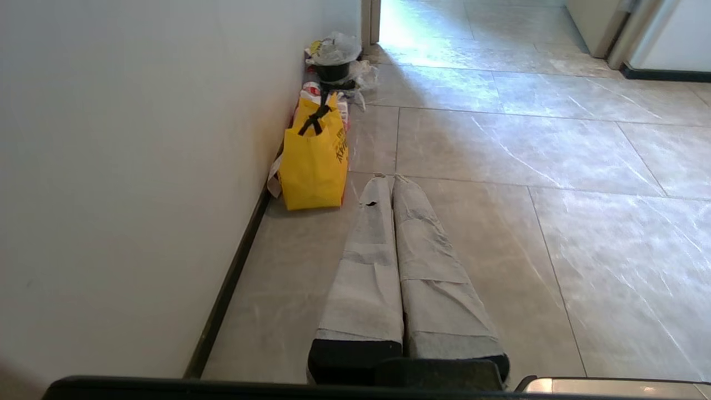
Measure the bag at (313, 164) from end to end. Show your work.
True size ≈ 29.7 cm
Opposite edges: (310, 100), (316, 207)
Size in the image = √((316 - 310)² + (207 - 100)²) = 107 px
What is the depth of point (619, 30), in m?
1.625
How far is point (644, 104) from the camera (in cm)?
144.1
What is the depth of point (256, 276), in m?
0.870
